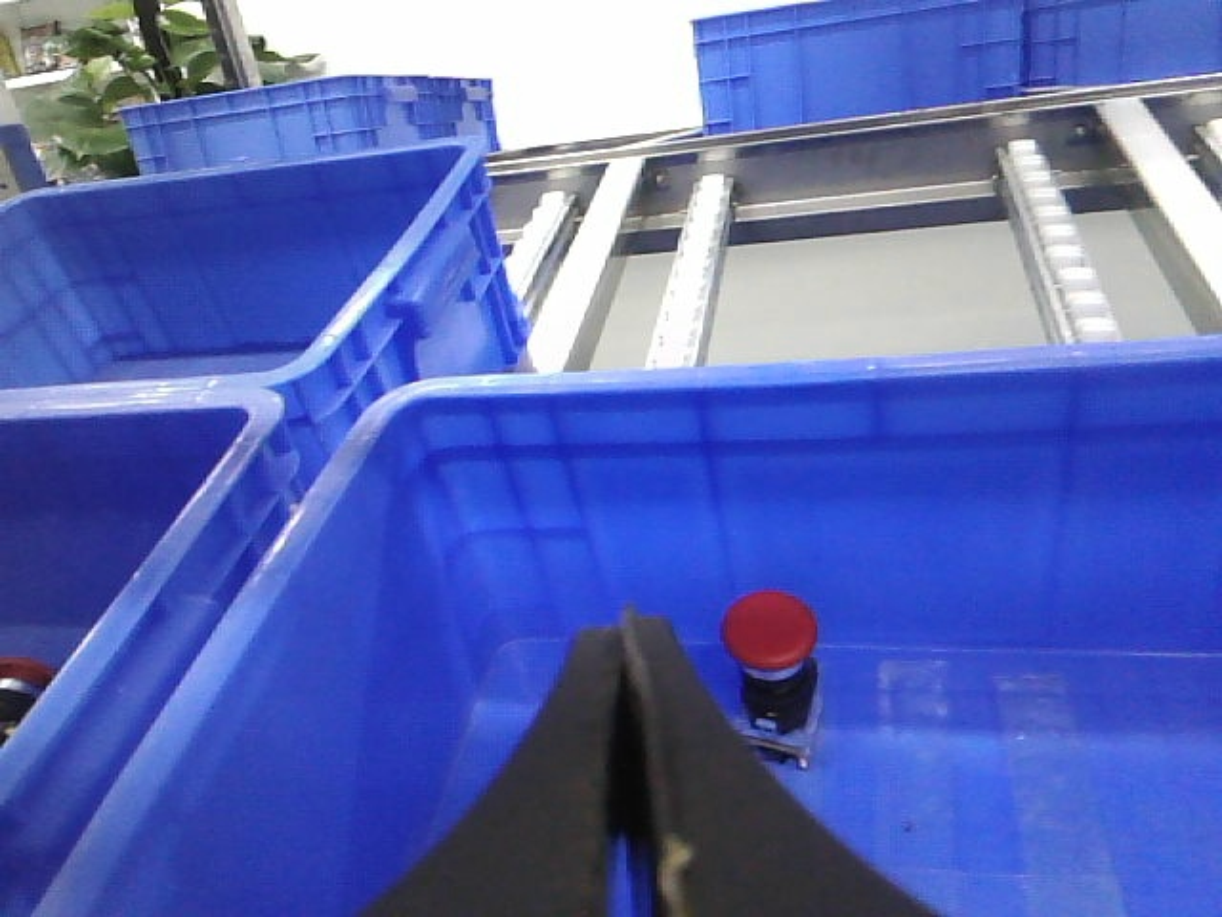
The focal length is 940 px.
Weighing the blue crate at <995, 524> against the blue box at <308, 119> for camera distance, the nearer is the blue crate.
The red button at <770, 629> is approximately 4 cm in width.
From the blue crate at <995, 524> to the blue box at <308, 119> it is 137 cm.
